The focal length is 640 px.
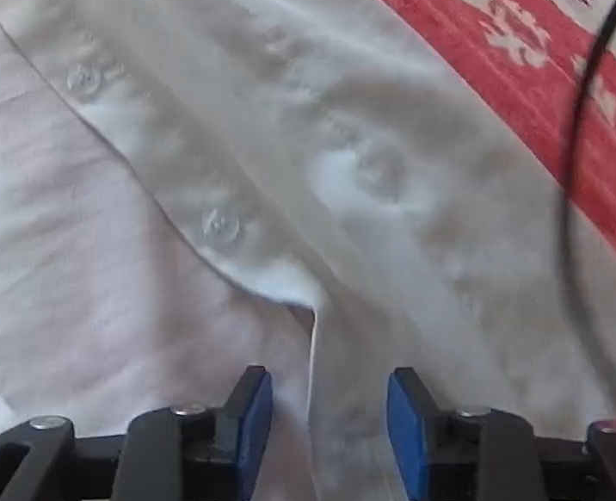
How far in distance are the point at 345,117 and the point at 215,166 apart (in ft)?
0.167

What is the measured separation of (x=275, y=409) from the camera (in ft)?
0.512

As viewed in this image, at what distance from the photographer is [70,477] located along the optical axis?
0.287 ft

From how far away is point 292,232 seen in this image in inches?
6.94

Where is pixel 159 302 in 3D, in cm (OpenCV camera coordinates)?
(-3.9, 1.4, 16.4)

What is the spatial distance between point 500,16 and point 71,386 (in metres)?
0.291

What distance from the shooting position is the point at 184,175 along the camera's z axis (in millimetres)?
180

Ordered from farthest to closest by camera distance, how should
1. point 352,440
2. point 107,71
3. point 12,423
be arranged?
point 107,71 → point 352,440 → point 12,423

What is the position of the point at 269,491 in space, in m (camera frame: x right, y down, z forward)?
(-0.009, 0.058, 0.147)

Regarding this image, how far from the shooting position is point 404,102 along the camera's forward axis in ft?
0.698

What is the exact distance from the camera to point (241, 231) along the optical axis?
175 mm

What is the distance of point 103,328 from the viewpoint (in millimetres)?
155

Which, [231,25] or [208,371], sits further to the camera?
[231,25]

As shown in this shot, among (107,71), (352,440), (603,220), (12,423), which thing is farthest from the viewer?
(603,220)

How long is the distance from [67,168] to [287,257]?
0.223ft

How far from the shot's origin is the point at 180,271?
171 mm

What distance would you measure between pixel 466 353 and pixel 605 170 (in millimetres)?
164

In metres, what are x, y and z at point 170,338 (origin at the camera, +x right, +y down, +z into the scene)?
(-0.035, 0.022, 0.160)

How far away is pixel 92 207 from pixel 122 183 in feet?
0.039

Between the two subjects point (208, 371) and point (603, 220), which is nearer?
point (208, 371)

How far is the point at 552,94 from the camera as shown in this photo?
30.3 centimetres

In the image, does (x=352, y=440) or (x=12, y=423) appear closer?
(x=12, y=423)

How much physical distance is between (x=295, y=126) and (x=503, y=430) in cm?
12.9
